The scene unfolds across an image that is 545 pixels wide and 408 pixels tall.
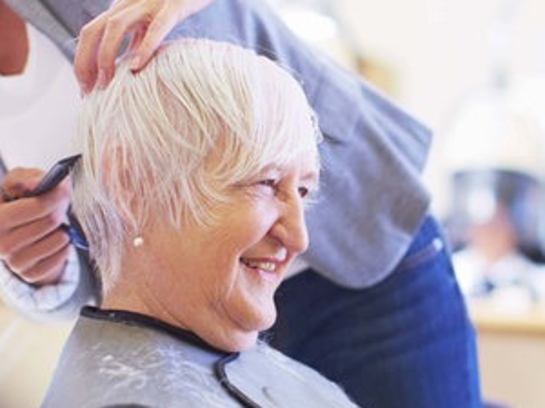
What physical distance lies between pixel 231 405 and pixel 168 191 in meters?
0.11

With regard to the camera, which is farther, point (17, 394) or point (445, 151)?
point (445, 151)

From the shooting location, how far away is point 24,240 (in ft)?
2.54

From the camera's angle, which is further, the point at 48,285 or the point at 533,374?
the point at 533,374

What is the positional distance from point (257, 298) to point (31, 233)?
131 millimetres

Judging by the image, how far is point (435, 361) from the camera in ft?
2.76

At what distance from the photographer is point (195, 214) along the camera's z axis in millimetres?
694

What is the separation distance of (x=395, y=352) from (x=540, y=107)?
2304 millimetres

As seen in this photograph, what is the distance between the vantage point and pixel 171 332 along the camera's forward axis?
71 cm

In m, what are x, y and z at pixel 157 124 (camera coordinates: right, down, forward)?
(-0.06, -0.04, 0.69)

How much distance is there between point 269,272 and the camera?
0.73 meters

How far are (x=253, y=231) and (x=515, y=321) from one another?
193 cm

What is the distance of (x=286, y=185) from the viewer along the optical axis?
72cm

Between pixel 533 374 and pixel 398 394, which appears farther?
pixel 533 374

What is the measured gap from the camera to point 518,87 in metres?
3.04

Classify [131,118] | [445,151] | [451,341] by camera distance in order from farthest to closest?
[445,151] > [451,341] > [131,118]

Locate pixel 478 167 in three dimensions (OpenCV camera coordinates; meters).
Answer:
(0.38, -0.07, 2.56)

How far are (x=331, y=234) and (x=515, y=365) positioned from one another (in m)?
2.05

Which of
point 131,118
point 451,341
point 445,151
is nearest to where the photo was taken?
point 131,118

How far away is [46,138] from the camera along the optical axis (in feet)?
2.44

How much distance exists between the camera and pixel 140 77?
0.69 m

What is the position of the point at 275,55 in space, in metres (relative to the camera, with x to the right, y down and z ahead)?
(0.00, -0.08, 0.75)
